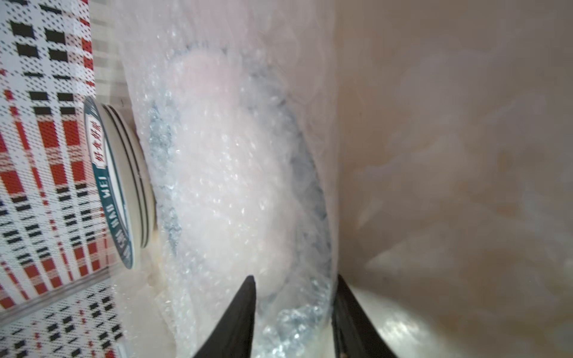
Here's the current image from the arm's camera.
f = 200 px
- Estimate the camera's range to the spot at pixel (423, 215). Tell me briefly.
- Estimated at 6.7 centimetres.
- Who's farther from the camera here, the spot at pixel (444, 213) or the spot at pixel (88, 181)? Tell me briefly.
- The spot at pixel (88, 181), I'd say.
- How far is the spot at pixel (357, 55) from where the picture was taken? Tell me briefly.
- Around 7.0 centimetres.
- How far from the spot at pixel (357, 55) is the spot at pixel (444, 213)? Tell me briefly.
- About 5.7 centimetres.
- depth of the spot at pixel (389, 278)
Tell me briefly.
- Depth: 7.8 centimetres.
- what is distance between the spot at pixel (423, 215) and the spot at pixel (370, 114)
Tell me briefly.
- Roughly 3.7 centimetres.
- Not the pixel distance, the real one: how far is the spot at pixel (389, 278) from the spot at pixel (71, 251)? Tell me briefly.
- Close to 95.6 centimetres.
- Which is closest to the camera between the spot at pixel (370, 114) and the spot at pixel (71, 251)? Tell me briefly.
- That would be the spot at pixel (370, 114).
